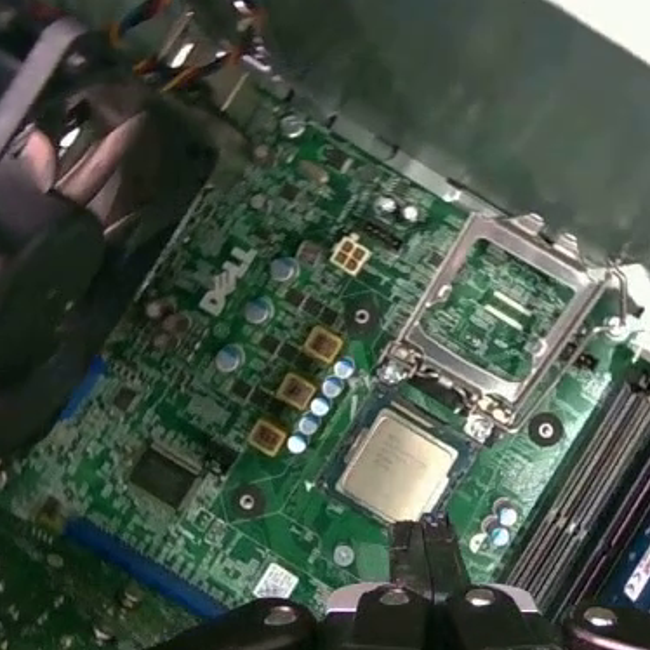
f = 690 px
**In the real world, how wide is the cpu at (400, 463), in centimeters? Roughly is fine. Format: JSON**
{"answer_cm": 3}

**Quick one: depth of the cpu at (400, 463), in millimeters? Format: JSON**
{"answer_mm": 232}

